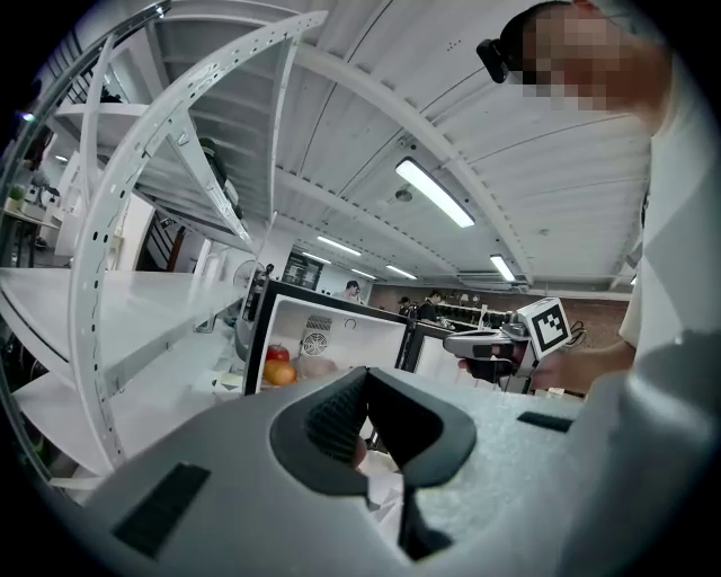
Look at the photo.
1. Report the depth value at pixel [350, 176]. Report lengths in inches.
Approximately 85.4 inches
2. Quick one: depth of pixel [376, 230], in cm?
Approximately 331.4 centimeters
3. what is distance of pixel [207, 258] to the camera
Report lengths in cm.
Approximately 149.1 centimeters
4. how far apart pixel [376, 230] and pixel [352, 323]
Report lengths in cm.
Approximately 296.5 centimeters
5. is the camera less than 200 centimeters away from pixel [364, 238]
No
